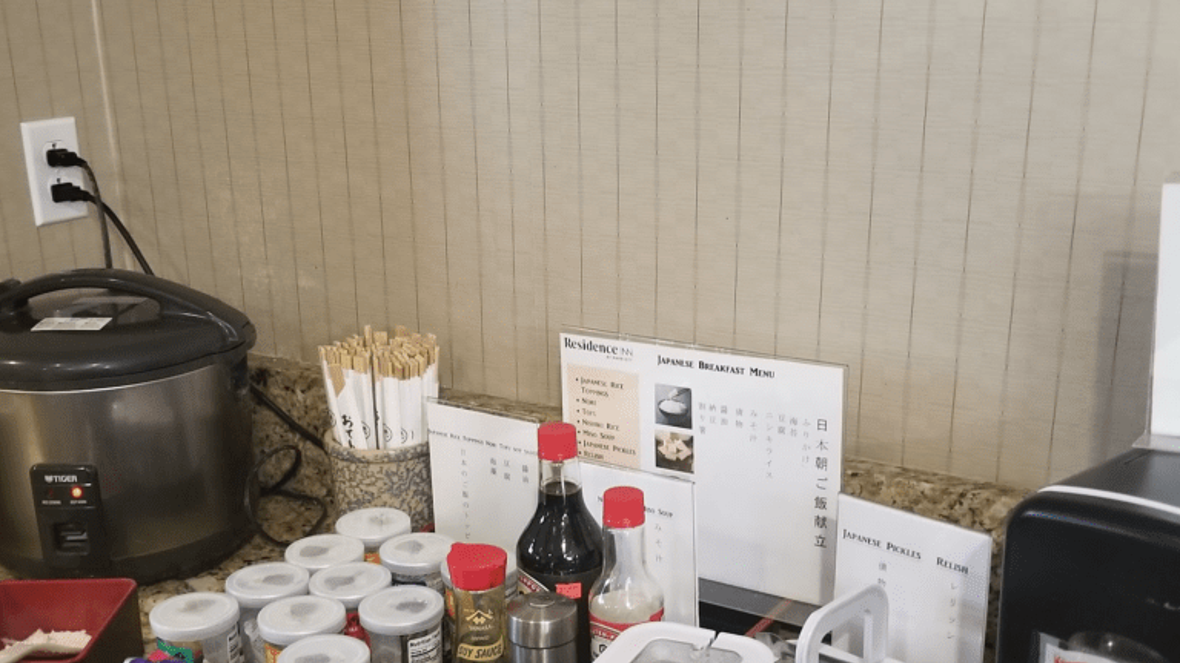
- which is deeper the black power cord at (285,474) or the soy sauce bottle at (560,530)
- The black power cord, by depth.
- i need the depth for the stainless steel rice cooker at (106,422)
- 164.7 centimeters, roughly.
